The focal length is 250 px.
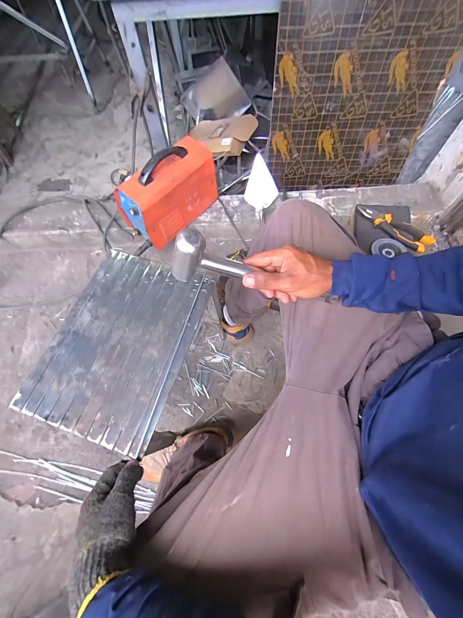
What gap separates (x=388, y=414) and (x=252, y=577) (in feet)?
0.785

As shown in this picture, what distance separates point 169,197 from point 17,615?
3.875ft

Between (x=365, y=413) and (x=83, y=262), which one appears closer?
(x=365, y=413)

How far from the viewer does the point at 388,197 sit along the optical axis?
981mm

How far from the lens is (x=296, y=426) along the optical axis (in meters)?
0.353

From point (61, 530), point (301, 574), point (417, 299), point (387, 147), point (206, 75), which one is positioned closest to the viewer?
point (301, 574)

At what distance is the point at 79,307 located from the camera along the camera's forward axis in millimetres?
501

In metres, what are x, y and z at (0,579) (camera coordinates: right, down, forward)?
(-0.593, 0.694, 0.641)

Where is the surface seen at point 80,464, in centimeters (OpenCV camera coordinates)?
(-44.8, 46.2, 74.3)

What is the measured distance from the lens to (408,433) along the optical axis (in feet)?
0.916

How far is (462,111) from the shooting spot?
2.924 feet

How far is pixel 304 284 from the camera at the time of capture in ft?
1.123

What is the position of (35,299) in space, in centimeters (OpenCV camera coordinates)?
(-76.9, -3.8, 98.0)

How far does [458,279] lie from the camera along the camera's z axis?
309 mm

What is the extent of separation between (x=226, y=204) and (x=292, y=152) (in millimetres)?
321

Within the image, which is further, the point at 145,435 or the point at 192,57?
the point at 192,57

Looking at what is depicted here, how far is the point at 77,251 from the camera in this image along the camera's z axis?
40.87 inches

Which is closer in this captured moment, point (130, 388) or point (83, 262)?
point (130, 388)

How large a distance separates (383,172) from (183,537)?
1.304 metres

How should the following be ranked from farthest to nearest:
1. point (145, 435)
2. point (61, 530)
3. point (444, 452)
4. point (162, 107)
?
1. point (162, 107)
2. point (61, 530)
3. point (145, 435)
4. point (444, 452)

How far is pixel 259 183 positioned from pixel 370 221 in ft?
1.631

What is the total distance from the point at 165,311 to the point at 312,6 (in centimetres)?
92.1

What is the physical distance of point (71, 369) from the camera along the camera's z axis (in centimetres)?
44.8
